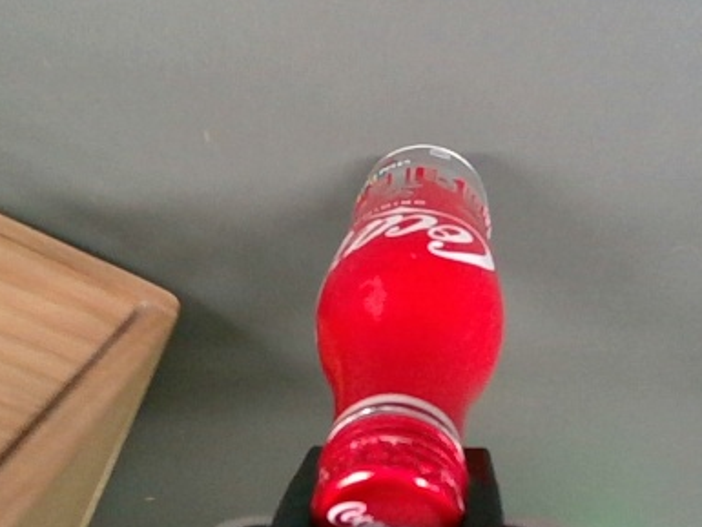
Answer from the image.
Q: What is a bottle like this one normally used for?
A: Holding a soft drink
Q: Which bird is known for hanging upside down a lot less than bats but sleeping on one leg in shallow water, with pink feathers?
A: The flamingo
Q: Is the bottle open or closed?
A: It is closed, with its cap on.
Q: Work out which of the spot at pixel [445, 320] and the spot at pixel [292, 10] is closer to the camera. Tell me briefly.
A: The spot at pixel [445, 320] is the nearer one.
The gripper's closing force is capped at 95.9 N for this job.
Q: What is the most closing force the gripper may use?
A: 95.9 N
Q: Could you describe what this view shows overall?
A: A red Coca-Cola bottle with a red cap is seen from its cap end against a plain grey surface. The rounded corner of a light wooden object pokes in at the lower left. Dark parts, probably the gripper, show on either side of the cap at the bottom edge.
